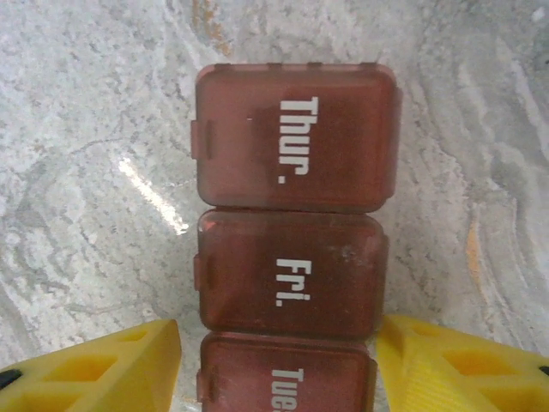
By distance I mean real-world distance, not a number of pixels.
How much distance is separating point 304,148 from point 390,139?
0.060ft

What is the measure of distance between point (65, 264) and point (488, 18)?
0.131 metres

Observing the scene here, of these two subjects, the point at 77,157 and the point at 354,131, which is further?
the point at 77,157

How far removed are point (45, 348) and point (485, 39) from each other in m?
0.153

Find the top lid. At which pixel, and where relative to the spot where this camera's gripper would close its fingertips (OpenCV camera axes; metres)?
(296, 137), offset (0.003, -0.050, -0.022)

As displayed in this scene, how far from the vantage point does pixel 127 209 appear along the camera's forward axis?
0.095m

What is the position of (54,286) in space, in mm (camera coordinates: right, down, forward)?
(-68, 25, 103)

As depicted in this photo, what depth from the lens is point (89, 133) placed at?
9.3cm

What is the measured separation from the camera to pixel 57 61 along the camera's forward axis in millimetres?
90

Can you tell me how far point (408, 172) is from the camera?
3.37 inches

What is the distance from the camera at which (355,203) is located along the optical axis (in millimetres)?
74

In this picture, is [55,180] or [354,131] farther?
[55,180]

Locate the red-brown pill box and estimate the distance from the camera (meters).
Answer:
(292, 215), 0.076 meters

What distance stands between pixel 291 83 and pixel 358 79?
0.014m

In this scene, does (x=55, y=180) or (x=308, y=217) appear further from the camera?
(x=55, y=180)

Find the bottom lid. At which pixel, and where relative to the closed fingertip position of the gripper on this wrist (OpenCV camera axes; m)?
(287, 376), offset (0.002, 0.006, -0.012)

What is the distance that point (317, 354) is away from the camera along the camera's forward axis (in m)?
0.080

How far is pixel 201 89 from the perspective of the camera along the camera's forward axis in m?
0.073

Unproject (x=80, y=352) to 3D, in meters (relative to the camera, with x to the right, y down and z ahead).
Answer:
(-0.042, 0.031, 0.072)

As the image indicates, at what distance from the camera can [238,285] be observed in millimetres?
79
